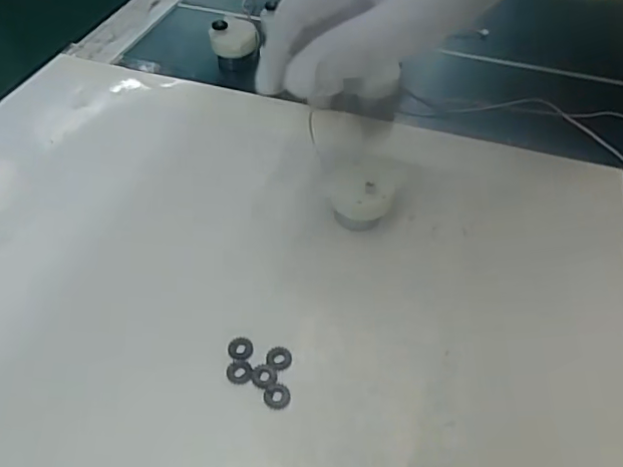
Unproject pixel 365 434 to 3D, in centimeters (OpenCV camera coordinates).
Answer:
(2.1, 7.8, 23.5)

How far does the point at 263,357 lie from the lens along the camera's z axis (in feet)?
0.835

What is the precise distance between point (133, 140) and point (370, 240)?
0.158 metres

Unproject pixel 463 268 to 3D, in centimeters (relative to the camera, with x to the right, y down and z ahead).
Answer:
(7.3, 1.6, 28.5)

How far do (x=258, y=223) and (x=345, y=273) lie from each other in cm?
5.4

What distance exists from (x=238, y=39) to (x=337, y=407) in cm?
25.7

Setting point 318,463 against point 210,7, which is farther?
point 210,7

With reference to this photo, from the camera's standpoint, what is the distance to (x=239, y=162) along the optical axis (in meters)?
0.333

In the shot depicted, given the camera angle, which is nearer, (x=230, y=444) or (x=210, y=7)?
(x=230, y=444)

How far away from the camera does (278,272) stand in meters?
0.285

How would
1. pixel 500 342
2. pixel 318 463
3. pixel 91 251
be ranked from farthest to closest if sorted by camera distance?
pixel 91 251, pixel 500 342, pixel 318 463

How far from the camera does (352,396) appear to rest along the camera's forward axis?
0.804 ft

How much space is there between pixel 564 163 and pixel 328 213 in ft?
0.480

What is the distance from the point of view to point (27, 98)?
1.203 ft

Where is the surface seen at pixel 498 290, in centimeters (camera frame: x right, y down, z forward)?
(8.6, 2.6, 27.6)

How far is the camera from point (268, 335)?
261 mm

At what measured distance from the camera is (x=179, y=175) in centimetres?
32.7

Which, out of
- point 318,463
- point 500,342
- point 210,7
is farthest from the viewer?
point 210,7

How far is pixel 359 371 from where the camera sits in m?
0.252

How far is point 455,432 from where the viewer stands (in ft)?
0.769

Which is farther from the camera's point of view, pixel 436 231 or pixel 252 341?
pixel 436 231

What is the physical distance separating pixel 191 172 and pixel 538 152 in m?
0.204

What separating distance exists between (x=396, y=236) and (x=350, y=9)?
11.6cm
